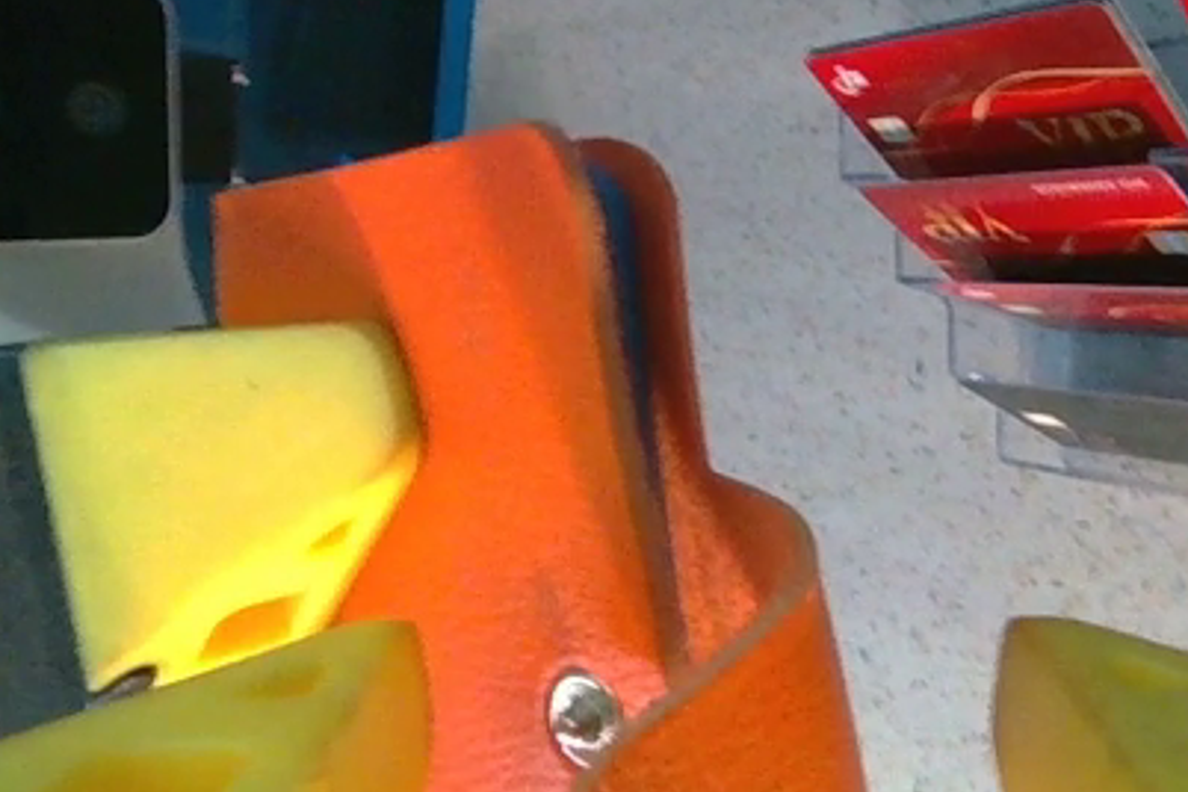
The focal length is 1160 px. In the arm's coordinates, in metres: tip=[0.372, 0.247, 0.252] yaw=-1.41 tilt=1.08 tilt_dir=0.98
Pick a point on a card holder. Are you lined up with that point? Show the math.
Card holder: pixel (518, 503)
Spot straight below the gripper: (710, 678)
Error right in the picture ≈ -0.014 m
Error up in the picture ≈ 0.013 m
Picture right, in the arm's axes = (cos(yaw), sin(yaw)) = (cos(-1.41), sin(-1.41)) = (0.160, -0.987)
Picture up, in the arm's axes = (-sin(yaw), cos(yaw)) = (0.987, 0.160)
Move = error right × picture right + error up × picture up = -0.014 × (0.160, -0.987) + 0.013 × (0.987, 0.160) = (0.011, 0.016) m
Goal = tip + move = (0.372, 0.247) + (0.011, 0.016) = (0.383, 0.263) m
Distance to move = √(0.011² + 0.016²) = 0.019 m
Lined up (within 0.02 m)? 0.019 < 0.02, so yes
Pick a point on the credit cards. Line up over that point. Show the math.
Credit cards: pixel (1015, 90)
Spot straight below the gripper: (710, 678)
Error right in the picture ≈ -0.075 m, ignoring height (the point only appears right of the landing spot because of the viewpoint)
Error up in the picture ≈ 0.095 m
Picture right, in the arm's axes = (cos(yaw), sin(yaw)) = (cos(-1.41), sin(-1.41)) = (0.160, -0.987)
Picture up, in the arm's axes = (-sin(yaw), cos(yaw)) = (0.987, 0.160)
Move = error right × picture right + error up × picture up = -0.075 × (0.160, -0.987) + 0.095 × (0.987, 0.160) = (0.082, 0.089) m
Goal = tip + move = (0.372, 0.247) + (0.082, 0.089) = (0.454, 0.336) m
Distance to move = √(0.082² + 0.089²) = 0.121 m
Lined up before the move (within 0.02 m)? 0.121 ≥ 0.02, so no
